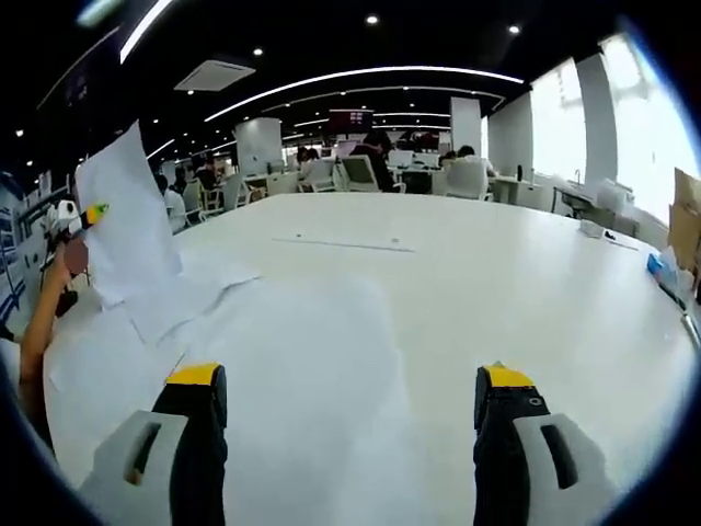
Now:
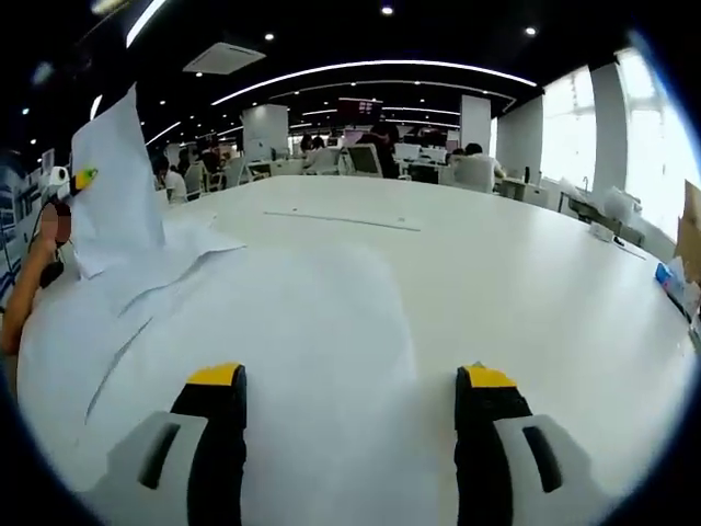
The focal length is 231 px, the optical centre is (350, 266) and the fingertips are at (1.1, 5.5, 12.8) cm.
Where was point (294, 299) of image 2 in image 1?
[312, 327]
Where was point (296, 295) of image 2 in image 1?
[313, 323]
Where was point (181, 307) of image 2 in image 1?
[211, 340]
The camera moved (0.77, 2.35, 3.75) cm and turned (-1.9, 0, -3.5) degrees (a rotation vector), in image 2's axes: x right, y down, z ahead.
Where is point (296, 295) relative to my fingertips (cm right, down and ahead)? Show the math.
In image 1: (313, 323)
Lens distortion: too large to triangulate
Depth ≈ 18.6 cm
Right of the camera ≈ -4.5 cm
Down from the camera ≈ 2.4 cm
From the fingertips = (right, down, depth) − fingertips = (-4.5, 2.4, 18.6) − (1.1, 5.5, 12.8) = (-5.6, -3.1, 5.8) cm
Would closing now pinch that exact spot? no
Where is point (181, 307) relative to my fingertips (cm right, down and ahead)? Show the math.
In image 1: (211, 340)
Lens distortion: too large to triangulate
Depth ≈ 16.3 cm
Right of the camera ≈ -15.1 cm
Down from the camera ≈ 3.7 cm
From the fingertips = (right, down, depth) − fingertips = (-15.1, 3.7, 16.3) − (1.1, 5.5, 12.8) = (-16.2, -1.8, 3.5) cm
Would closing now pinch that exact spot? no
